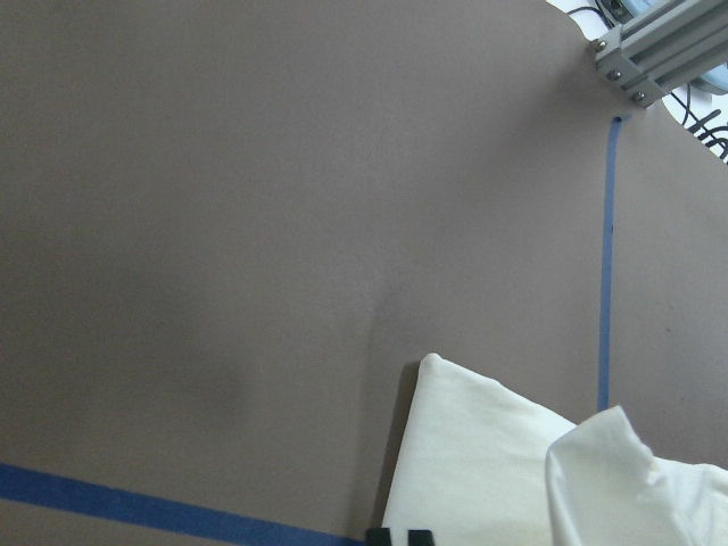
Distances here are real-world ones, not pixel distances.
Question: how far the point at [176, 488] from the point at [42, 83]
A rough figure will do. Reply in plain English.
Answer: Straight-line distance, the point at [176, 488] to the point at [42, 83]: 16 cm.

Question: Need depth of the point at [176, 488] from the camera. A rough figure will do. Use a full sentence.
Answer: The camera is separated from the point at [176, 488] by 19 cm.

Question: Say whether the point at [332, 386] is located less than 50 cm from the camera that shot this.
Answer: Yep

